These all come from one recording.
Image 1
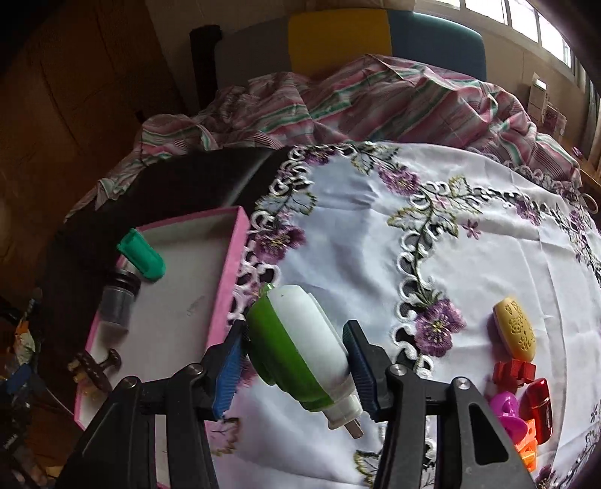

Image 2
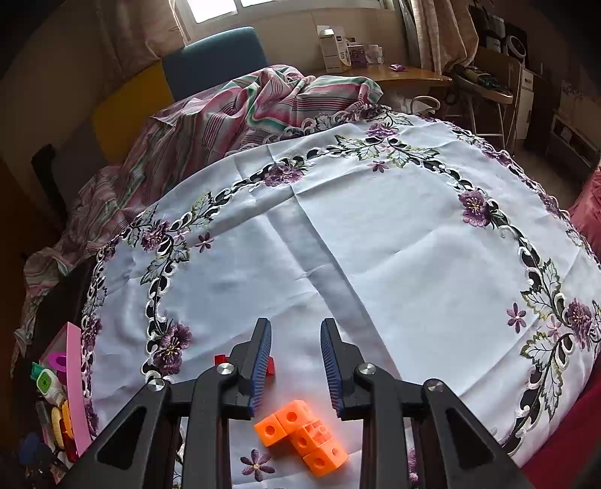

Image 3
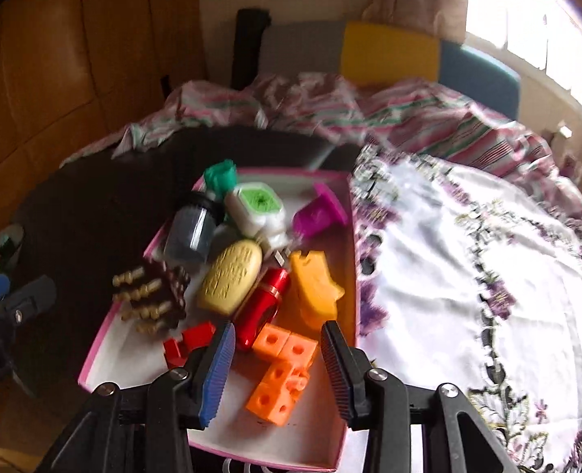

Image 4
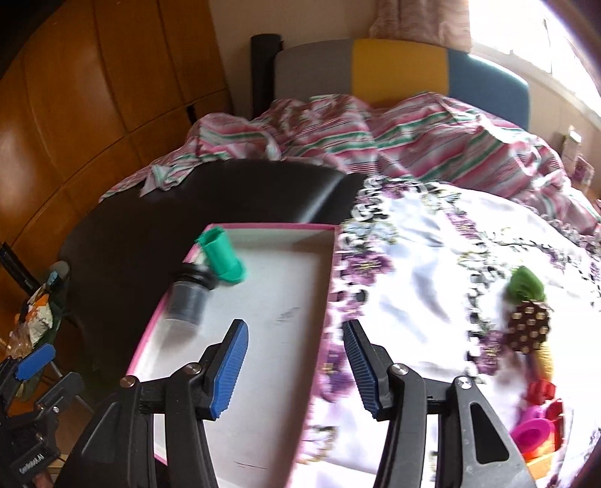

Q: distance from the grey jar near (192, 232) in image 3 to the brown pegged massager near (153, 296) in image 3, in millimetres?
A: 74 millimetres
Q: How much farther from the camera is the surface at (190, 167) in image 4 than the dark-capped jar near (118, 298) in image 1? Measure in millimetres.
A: 369 millimetres
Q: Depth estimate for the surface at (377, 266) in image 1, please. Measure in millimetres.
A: 223 millimetres
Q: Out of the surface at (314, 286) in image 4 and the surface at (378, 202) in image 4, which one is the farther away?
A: the surface at (378, 202) in image 4
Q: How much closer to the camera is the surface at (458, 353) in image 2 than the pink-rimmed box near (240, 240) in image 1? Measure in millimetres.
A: 106 millimetres
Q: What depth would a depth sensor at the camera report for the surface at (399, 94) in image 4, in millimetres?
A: 626 millimetres
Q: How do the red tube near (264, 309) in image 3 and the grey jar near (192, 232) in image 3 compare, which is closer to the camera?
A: the red tube
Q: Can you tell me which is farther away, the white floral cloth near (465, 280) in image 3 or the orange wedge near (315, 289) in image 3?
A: the white floral cloth
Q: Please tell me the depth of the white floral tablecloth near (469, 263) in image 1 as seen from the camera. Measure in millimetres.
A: 204 millimetres
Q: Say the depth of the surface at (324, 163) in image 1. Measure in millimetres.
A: 339 millimetres
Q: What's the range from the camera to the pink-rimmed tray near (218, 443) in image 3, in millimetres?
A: 117 millimetres
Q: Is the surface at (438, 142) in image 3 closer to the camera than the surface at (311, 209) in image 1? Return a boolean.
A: false
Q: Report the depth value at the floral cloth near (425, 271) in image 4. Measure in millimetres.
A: 256 millimetres
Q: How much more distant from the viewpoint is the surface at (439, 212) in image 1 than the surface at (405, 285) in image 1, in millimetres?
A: 43 millimetres
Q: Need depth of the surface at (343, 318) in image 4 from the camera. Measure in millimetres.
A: 230 millimetres
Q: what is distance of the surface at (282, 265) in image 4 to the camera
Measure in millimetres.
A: 285 millimetres
